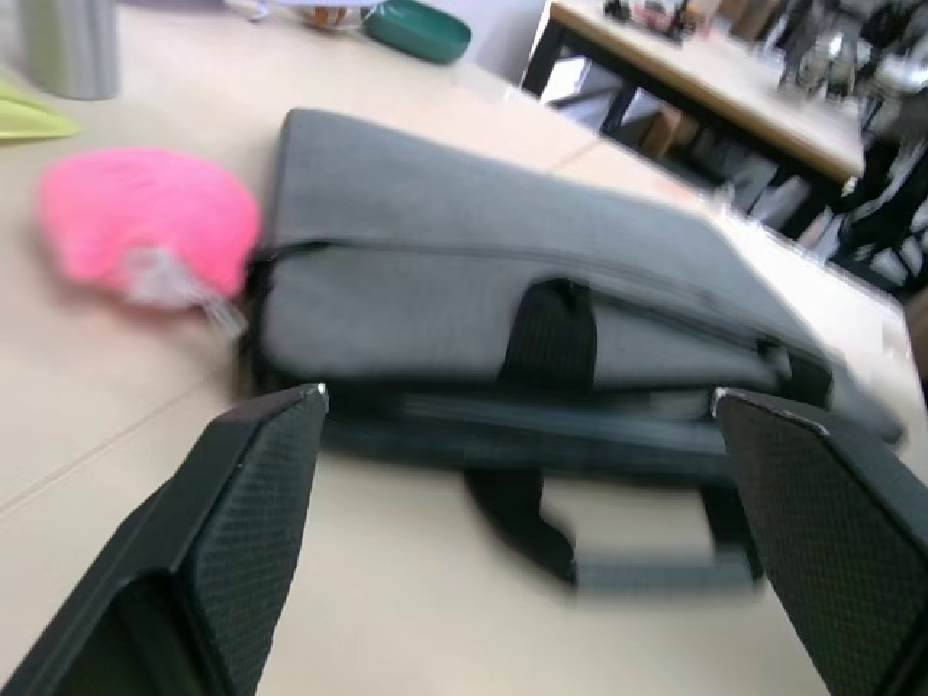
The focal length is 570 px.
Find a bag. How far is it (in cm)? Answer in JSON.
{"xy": [508, 325], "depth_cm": 24.5}
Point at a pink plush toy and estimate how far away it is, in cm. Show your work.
Position in the image: (155, 225)
Edge pixels: (40, 203), (251, 247)
Size in the image = √((251 − 40)² + (247 − 203)²) = 216 px
Actual size ≈ 9.6 cm
Distance = focal length × actual size ÷ size in the image = 570 × 9.6 ÷ 216 = 25.3 cm
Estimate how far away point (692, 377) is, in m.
0.255
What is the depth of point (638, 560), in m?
0.250
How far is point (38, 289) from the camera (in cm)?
25.7
